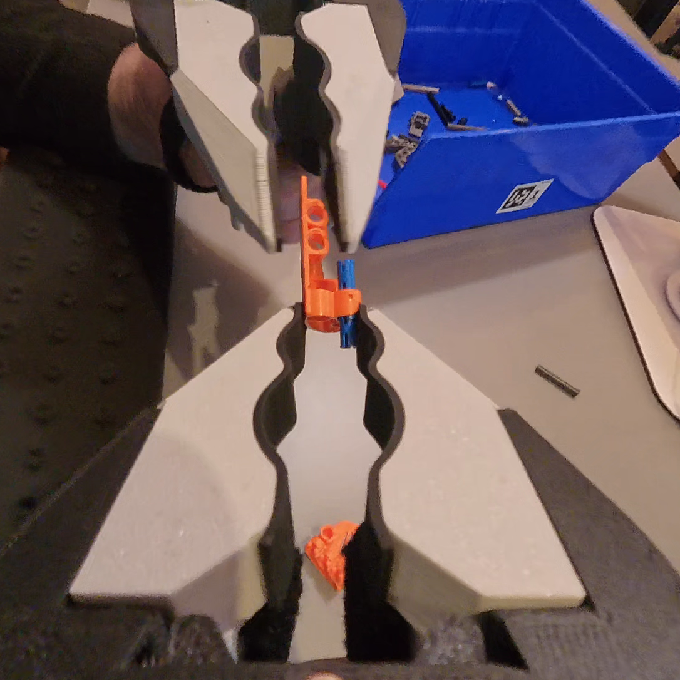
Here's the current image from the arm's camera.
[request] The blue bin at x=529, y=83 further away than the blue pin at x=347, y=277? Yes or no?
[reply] Yes.
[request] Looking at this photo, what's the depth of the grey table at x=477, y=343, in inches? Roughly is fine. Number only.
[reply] 14
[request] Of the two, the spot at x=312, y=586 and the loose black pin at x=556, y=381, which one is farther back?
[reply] loose black pin at x=556, y=381
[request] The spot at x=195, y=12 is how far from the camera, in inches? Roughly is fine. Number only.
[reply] 7
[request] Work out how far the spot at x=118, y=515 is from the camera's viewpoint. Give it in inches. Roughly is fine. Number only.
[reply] 3
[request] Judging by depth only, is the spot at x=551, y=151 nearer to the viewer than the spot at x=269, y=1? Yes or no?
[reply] No.
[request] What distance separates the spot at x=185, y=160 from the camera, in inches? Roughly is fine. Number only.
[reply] 8
